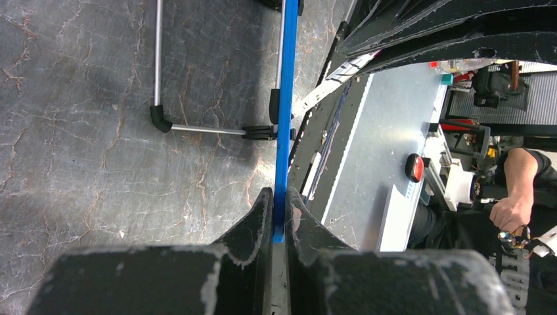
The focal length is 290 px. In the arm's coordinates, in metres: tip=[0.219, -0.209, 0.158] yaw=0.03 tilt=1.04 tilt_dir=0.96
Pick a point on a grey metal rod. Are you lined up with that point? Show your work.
Grey metal rod: pixel (177, 127)
Going straight down, the gripper lands at: (159, 165)
Offset right in the picture ~ 0.017 m
Offset up in the picture ~ 0.034 m
Picture right, in the arm's axes = (cos(yaw), sin(yaw)) = (cos(0.03), sin(0.03)) = (1.000, 0.030)
Picture up, in the arm's axes = (-sin(yaw), cos(yaw)) = (-0.030, 1.000)
Move = offset right * picture right + offset up * picture up = 0.017 * (1.000, 0.030) + 0.034 * (-0.030, 1.000) = (0.016, 0.035) m
Target = tip + move = (0.219, -0.209) + (0.016, 0.035) = (0.235, -0.174) m
Length of the move = sqrt(0.016**2 + 0.035**2) = 0.038 m
Lined up (within 0.02 m)? 0.038 >= 0.02, so no
